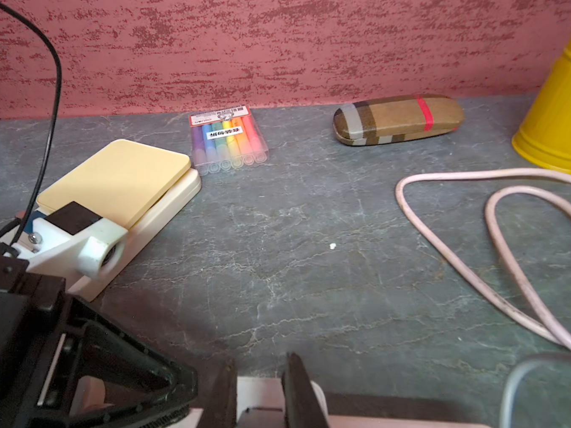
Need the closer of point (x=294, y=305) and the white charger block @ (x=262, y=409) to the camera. white charger block @ (x=262, y=409)
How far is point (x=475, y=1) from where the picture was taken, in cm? 41.5
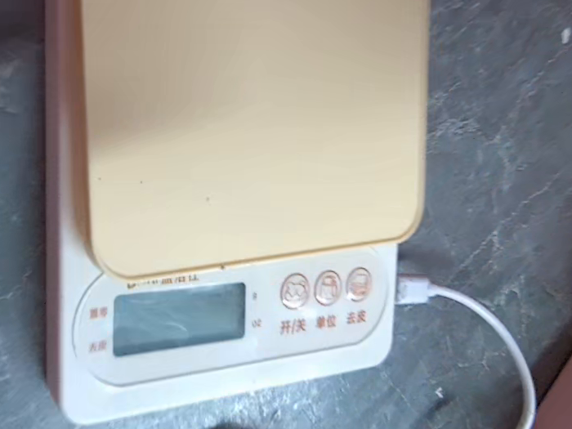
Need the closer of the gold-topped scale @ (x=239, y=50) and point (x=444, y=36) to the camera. gold-topped scale @ (x=239, y=50)
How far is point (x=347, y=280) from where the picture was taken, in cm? 21.7
